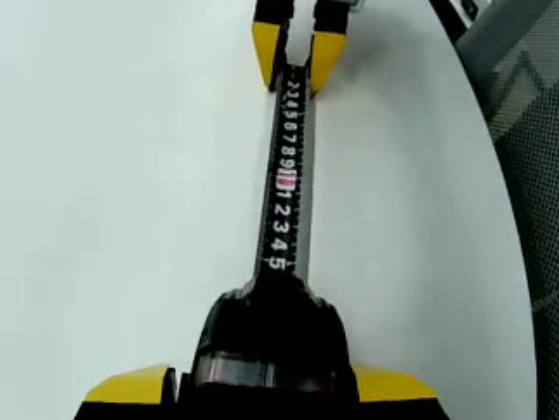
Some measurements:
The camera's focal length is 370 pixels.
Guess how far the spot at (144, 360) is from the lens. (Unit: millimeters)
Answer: approximately 159mm
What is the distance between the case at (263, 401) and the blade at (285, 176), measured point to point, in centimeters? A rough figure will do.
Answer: approximately 14cm
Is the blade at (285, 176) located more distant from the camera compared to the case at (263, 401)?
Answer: yes
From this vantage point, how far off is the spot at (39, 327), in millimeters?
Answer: approximately 160mm
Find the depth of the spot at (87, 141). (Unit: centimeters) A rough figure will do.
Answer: approximately 23cm
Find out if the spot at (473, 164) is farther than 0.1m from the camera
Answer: yes
